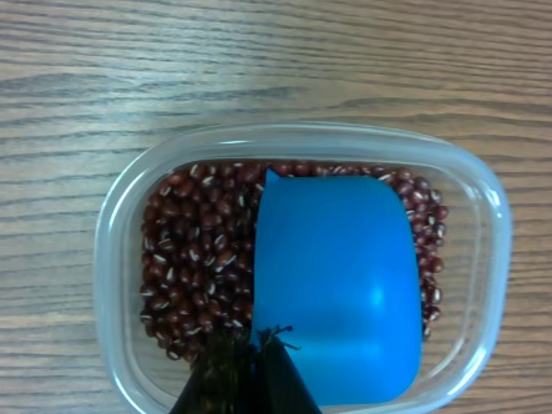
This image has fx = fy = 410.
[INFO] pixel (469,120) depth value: 23 cm
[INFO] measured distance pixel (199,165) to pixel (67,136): 7 cm
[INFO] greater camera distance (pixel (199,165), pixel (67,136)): pixel (67,136)
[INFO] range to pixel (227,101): 20 cm
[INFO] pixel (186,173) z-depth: 16 cm
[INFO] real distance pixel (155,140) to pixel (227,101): 4 cm
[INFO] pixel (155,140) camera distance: 20 cm
